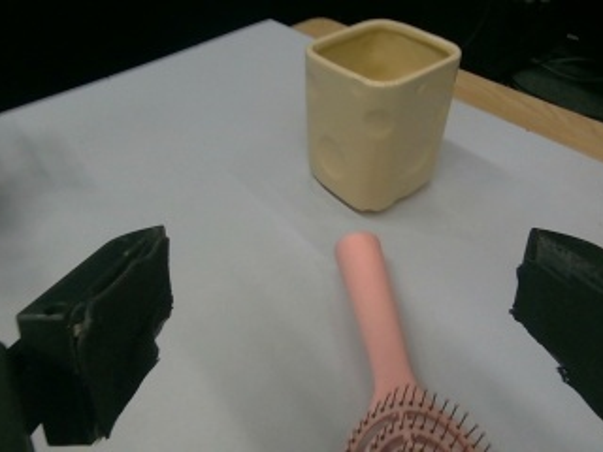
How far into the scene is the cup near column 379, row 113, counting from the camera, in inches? The camera is 9.5 inches from the cup near column 379, row 113.
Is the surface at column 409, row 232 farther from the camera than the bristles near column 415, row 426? Yes
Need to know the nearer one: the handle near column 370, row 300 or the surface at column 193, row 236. The handle near column 370, row 300 is in front.
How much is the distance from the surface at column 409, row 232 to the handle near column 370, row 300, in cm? About 8.6 centimetres, straight-line.
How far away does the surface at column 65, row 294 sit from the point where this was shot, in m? The camera is 0.066 metres from the surface at column 65, row 294.
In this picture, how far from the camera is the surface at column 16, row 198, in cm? I'd say 34.1 centimetres.
